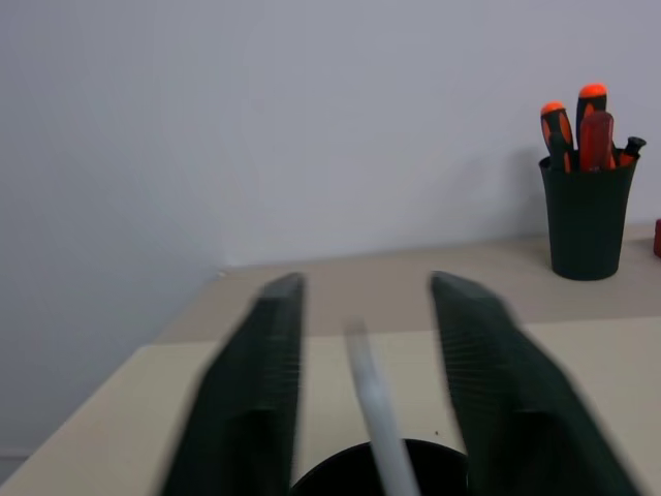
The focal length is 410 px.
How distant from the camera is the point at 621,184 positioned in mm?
393

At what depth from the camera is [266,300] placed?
0.08 m

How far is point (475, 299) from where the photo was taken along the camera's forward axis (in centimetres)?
8.1

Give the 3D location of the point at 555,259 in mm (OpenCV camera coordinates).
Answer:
(246, 12, 449)

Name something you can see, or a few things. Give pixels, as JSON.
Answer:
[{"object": "white-grey marker", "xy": [376, 408]}]

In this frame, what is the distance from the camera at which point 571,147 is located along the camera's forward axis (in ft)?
1.36

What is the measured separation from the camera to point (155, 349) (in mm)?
489

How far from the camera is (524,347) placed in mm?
69

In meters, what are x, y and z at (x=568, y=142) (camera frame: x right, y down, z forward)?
(0.243, -0.110, 0.418)

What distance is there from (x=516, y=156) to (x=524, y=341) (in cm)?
49.8

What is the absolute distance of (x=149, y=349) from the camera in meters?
0.49

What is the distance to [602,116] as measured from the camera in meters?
0.36

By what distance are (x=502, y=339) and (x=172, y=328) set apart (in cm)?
52.6

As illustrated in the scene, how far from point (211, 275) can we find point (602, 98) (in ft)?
1.87
